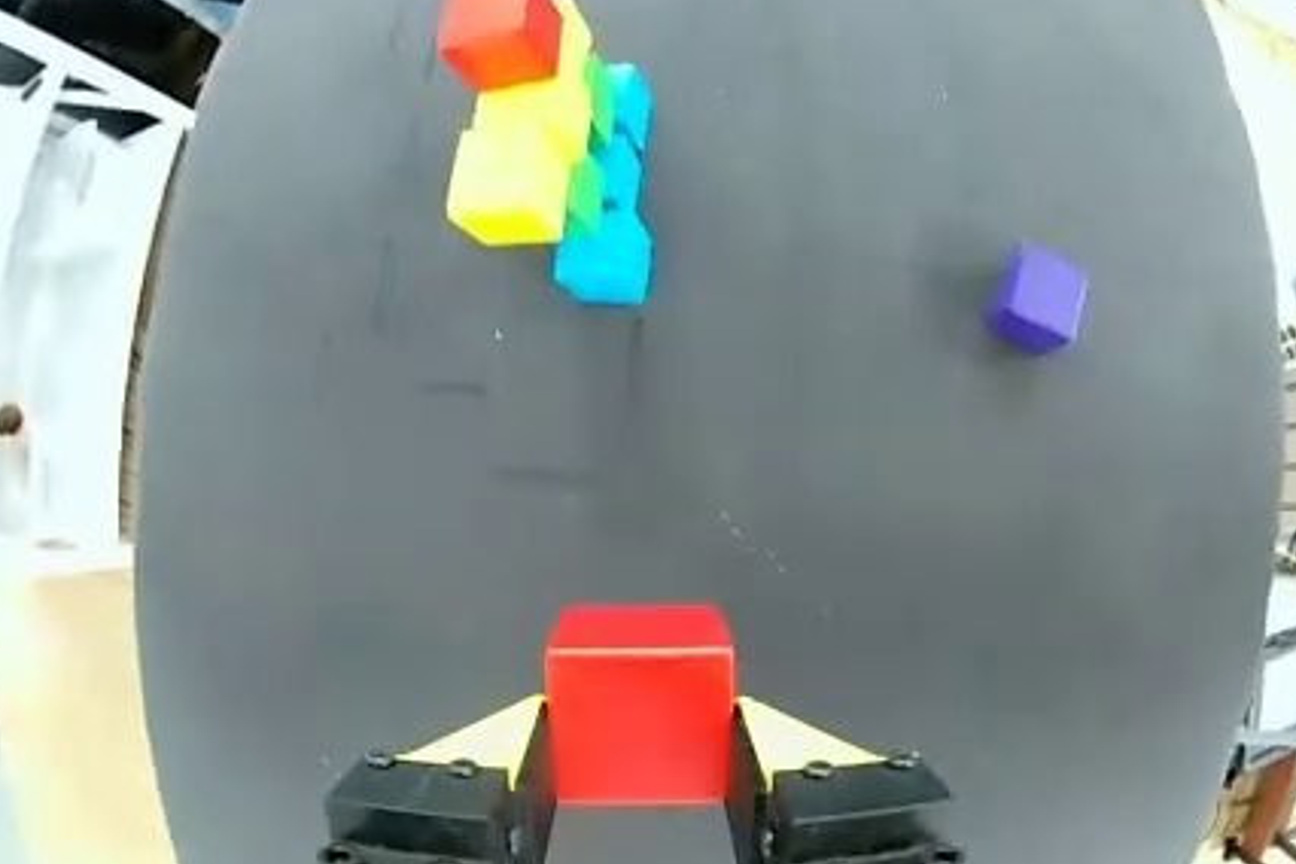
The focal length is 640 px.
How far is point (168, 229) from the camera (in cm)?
33.9
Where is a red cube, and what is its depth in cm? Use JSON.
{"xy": [497, 22], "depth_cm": 15.5}
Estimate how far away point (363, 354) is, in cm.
29.6
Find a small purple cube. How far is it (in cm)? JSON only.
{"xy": [1045, 290], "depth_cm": 20.1}
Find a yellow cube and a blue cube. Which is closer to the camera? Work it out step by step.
Yellow cube: pixel (509, 174), depth ≈ 18.5 cm
Blue cube: pixel (597, 266), depth ≈ 23.9 cm
Compare the depths: 18.5 < 23.9
Closer to the camera: yellow cube
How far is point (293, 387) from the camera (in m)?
0.307
